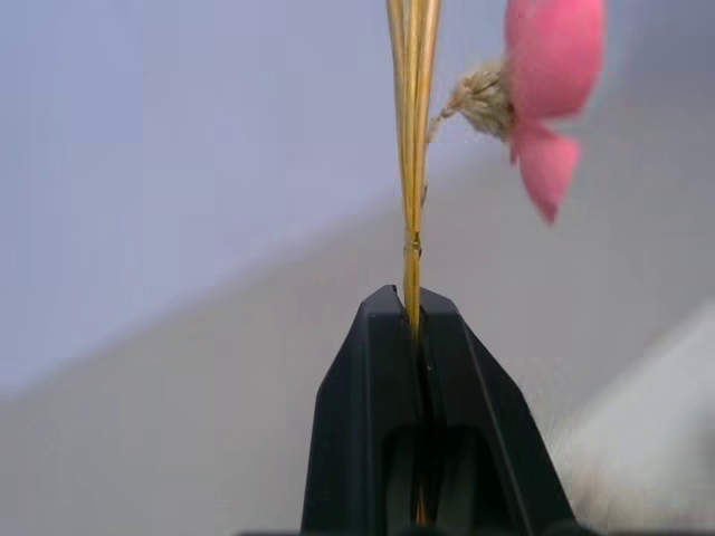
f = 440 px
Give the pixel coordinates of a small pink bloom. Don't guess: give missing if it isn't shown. (549, 77)
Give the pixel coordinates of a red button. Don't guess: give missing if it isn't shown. missing
